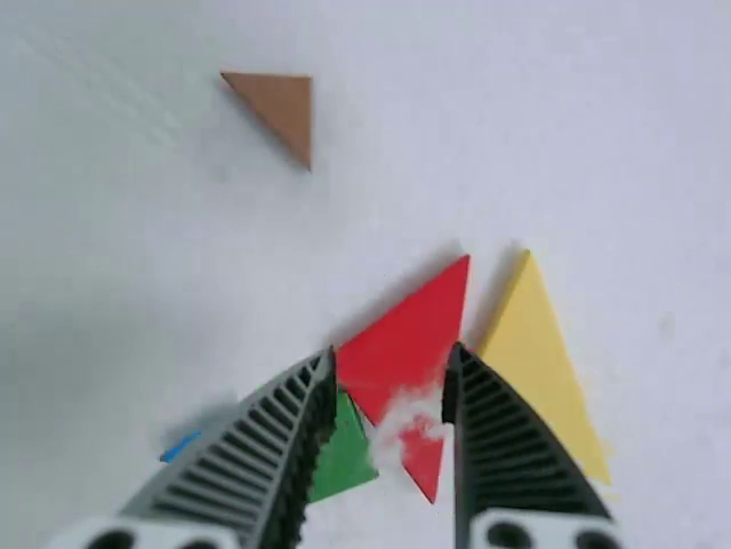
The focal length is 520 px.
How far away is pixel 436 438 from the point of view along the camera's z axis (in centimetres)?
19.1

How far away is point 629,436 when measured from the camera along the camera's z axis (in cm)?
19.9

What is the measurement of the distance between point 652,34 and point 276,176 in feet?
0.474

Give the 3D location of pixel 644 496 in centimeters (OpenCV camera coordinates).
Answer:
(11.3, 8.9, 20.2)

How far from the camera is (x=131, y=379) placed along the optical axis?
0.629 ft

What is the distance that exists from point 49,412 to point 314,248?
115 millimetres

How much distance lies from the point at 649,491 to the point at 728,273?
88 millimetres

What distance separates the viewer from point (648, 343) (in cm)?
19.6

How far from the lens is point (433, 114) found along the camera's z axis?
0.187 meters

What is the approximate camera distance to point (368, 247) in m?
0.190

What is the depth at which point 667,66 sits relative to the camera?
18.8 centimetres

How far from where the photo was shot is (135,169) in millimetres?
186

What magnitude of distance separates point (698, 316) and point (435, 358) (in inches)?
3.97

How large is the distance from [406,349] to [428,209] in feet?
0.168

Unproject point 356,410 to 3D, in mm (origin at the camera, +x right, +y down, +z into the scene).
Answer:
(1, 52, 189)

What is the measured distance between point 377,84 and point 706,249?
13.6cm

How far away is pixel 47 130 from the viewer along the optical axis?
0.605 ft

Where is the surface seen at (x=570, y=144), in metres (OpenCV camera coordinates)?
(0.079, -0.045, 0.189)
